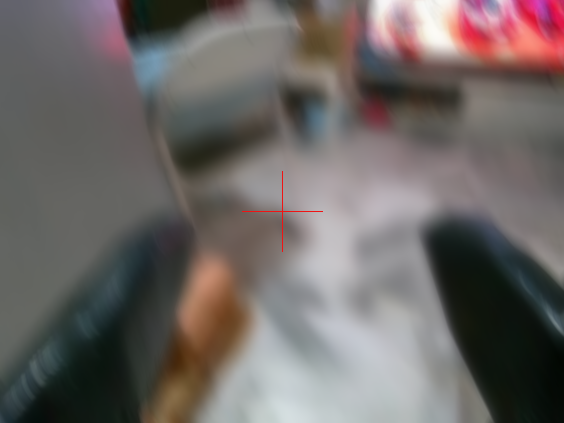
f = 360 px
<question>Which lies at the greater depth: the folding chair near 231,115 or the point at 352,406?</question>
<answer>folding chair near 231,115</answer>
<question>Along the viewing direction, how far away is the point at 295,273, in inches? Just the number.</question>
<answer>45.1</answer>
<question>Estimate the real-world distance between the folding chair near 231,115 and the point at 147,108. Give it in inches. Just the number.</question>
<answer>11.0</answer>
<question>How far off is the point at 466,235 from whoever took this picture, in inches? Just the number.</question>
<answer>3.2</answer>
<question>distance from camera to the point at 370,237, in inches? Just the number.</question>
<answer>51.0</answer>
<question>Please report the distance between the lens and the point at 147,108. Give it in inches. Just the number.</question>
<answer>30.3</answer>
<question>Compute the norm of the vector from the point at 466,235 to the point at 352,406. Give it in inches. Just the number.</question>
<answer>34.3</answer>
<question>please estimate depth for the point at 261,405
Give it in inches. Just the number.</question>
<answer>32.2</answer>
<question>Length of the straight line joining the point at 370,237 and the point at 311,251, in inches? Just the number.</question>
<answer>9.1</answer>
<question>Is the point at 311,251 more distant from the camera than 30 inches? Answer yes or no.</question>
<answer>yes</answer>
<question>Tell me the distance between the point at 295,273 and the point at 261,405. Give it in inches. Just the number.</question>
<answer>16.4</answer>
